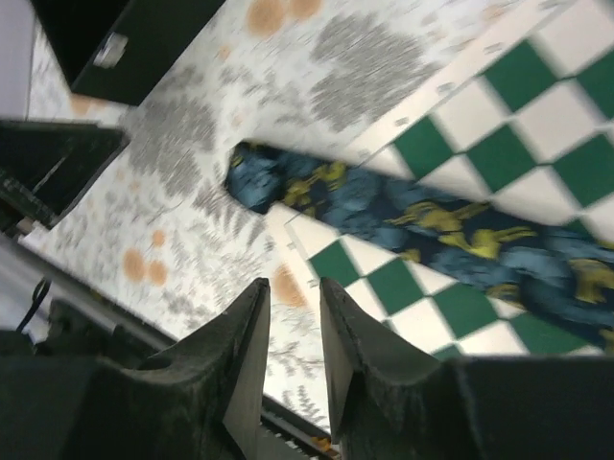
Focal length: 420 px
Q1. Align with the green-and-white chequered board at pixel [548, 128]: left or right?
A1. right

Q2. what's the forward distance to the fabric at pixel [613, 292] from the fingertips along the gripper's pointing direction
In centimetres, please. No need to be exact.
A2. around 5 cm

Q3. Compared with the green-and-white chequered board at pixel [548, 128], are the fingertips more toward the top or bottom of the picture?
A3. bottom

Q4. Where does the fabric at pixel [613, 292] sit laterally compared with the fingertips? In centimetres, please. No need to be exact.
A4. right: 18 cm

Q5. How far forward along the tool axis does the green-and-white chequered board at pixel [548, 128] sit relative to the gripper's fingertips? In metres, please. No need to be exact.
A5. around 0.14 m

